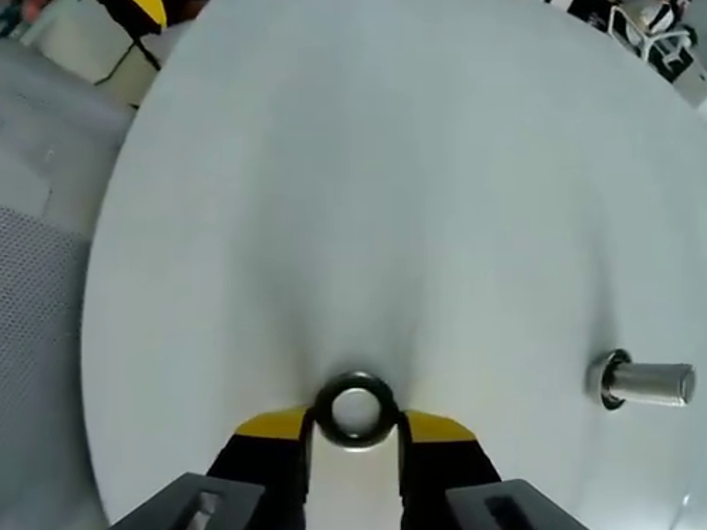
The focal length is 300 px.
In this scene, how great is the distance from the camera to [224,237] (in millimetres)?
130

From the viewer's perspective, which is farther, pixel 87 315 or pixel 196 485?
pixel 87 315

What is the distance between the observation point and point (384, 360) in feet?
0.390

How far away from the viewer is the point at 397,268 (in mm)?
128

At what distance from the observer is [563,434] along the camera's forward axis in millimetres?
110

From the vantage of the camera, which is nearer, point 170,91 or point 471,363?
point 471,363

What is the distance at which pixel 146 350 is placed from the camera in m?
0.116

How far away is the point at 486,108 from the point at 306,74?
4.37 inches

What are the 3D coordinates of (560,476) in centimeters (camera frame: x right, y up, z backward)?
(11.5, -11.3, -10.3)

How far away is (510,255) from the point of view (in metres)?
0.131

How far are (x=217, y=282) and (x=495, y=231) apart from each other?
132 millimetres

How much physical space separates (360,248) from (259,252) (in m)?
0.044

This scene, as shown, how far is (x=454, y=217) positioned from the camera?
0.135 meters

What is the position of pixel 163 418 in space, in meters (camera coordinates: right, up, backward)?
(-0.091, -0.072, -0.109)

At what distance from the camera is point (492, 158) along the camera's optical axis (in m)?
0.144

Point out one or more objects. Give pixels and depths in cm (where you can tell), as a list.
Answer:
- dark ring washer [327,401]
- white table [445,149]: 14.4 cm

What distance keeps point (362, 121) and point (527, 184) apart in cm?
9.6

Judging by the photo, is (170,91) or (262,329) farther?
(170,91)
